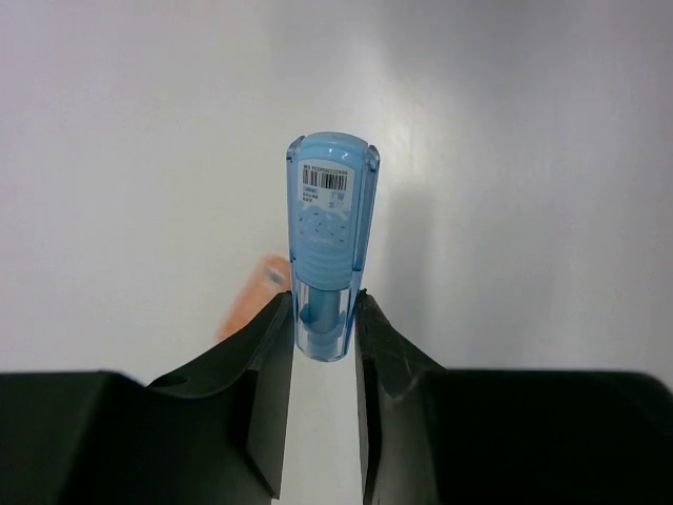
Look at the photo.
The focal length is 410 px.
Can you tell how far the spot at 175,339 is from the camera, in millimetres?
308 millimetres
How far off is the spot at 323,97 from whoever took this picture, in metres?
0.255 metres
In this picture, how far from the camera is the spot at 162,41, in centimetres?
27.6 centimetres
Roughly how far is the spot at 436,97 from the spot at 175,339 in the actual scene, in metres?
0.248 metres
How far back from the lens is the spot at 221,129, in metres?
0.275 metres
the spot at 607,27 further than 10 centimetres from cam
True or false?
true
